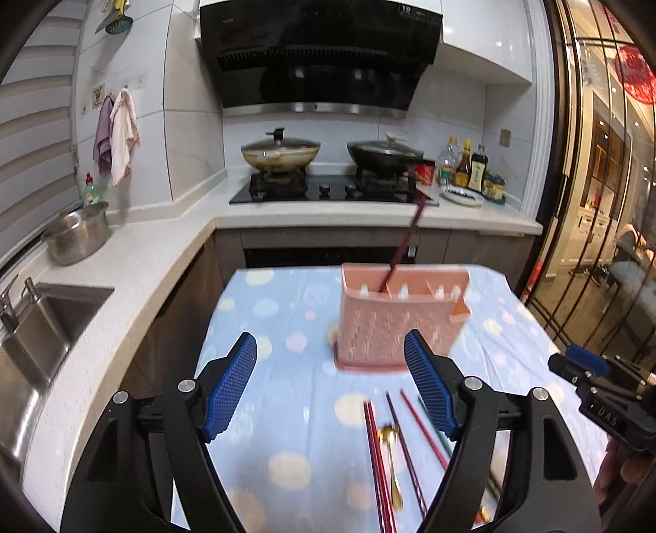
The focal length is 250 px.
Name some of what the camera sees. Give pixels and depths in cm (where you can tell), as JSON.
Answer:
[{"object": "steel pot", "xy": [76, 238]}, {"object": "dotted blue cloth", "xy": [286, 311], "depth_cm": 45.4}, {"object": "pink perforated utensil holder", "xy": [399, 328], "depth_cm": 30.0}, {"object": "white counter", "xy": [163, 245], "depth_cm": 54.0}, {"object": "gold spoon", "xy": [391, 455], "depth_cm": 23.5}, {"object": "hob", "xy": [328, 190], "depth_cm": 85.7}]

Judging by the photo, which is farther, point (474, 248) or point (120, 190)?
point (474, 248)

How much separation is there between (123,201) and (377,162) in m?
0.951

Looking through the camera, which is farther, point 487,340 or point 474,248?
point 474,248

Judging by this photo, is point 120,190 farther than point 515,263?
No

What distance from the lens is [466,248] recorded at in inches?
33.75

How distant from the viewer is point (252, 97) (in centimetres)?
92.1

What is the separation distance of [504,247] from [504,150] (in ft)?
1.896

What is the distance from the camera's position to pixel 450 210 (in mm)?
836

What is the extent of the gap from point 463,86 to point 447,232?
962mm

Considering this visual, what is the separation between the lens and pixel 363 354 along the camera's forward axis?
33.0cm

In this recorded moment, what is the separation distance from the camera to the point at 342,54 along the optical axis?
720 mm

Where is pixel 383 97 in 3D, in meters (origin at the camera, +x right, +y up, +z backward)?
(0.255, 0.777, -0.955)

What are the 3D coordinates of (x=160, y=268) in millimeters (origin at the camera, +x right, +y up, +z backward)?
(-359, -5, -454)

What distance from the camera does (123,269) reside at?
0.440 m

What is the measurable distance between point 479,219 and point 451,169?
48.5 centimetres

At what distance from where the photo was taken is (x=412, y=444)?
0.245 metres

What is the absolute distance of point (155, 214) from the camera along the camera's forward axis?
0.675 m
